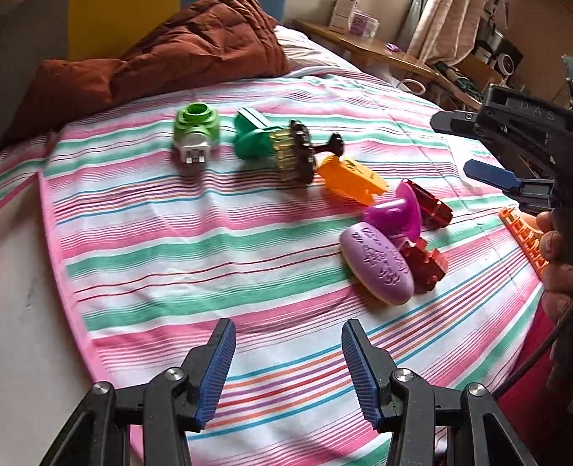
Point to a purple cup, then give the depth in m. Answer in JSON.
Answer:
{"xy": [397, 214], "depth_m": 0.206}

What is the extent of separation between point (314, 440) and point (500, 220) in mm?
412

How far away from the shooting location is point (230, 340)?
0.346 feet

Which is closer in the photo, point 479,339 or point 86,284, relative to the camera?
point 86,284

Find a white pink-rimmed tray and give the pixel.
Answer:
(25, 341)

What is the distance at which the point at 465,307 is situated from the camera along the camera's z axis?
0.200 m

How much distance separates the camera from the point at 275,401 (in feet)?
0.428

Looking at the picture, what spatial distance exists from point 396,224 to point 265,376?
0.161 meters

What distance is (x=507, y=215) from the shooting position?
317mm

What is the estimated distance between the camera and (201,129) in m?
0.228

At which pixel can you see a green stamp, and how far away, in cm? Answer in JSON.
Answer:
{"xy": [254, 134], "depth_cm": 23.2}

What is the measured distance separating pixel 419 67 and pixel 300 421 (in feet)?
4.012

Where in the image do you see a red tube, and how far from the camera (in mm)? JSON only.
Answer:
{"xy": [431, 202], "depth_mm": 249}

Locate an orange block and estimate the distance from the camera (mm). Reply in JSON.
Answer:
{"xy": [351, 178], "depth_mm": 238}

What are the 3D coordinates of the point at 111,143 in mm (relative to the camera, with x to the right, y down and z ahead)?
(-201, -109, 238)

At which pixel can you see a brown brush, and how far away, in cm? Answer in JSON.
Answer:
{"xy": [296, 153], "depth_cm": 21.7}

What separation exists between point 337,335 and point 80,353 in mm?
178

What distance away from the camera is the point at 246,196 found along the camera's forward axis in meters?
0.228

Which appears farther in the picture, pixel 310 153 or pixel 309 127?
pixel 309 127

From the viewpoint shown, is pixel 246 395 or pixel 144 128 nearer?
pixel 246 395

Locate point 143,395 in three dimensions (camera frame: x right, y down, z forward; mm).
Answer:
(-45, 49, 59)

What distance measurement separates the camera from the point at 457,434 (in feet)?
0.157

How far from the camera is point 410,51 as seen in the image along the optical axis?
113.2 cm
